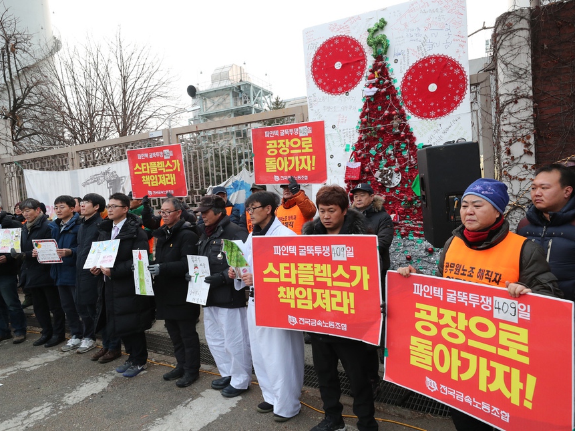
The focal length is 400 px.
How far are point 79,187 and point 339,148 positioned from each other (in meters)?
6.13

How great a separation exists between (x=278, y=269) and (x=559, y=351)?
1.93 meters

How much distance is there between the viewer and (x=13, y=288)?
611cm

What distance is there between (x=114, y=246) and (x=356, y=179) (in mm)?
3555

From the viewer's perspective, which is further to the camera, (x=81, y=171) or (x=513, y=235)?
(x=81, y=171)

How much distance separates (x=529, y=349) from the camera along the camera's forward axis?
2.12 meters

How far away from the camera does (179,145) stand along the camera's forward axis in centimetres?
662

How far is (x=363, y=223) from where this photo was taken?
3148mm

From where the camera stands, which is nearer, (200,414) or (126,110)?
(200,414)

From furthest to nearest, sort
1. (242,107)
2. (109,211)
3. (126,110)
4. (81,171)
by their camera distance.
1. (242,107)
2. (126,110)
3. (81,171)
4. (109,211)

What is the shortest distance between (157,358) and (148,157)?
3453mm

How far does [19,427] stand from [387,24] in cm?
667

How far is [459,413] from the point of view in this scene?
8.25 ft

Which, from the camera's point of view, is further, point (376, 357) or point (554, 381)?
point (376, 357)

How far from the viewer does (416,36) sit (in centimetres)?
579

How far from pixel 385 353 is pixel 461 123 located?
3.98m

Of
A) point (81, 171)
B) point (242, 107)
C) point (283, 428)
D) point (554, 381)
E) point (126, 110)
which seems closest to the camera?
point (554, 381)

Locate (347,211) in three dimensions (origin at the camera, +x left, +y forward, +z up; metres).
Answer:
(-0.48, 3.21, 0.03)

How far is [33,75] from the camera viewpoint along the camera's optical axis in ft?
44.5

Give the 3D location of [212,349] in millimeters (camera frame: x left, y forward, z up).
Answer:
(783, 4129, -1386)

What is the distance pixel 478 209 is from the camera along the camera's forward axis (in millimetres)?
2356

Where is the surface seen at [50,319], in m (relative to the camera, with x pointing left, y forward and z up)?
(3.57, 5.94, -1.56)

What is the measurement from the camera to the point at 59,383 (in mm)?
4551
